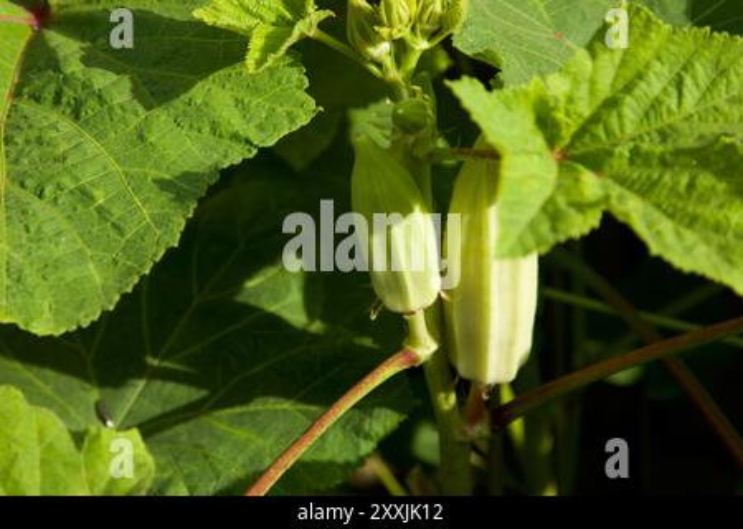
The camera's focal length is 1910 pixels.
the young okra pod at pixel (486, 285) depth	64.6 cm
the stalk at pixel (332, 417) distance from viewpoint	66.1 cm
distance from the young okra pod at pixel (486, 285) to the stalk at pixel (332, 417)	7.1 cm
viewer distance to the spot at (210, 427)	76.6 cm
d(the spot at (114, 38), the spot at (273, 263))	12.7 cm
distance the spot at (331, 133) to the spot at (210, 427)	14.1 cm
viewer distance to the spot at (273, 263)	79.1 cm
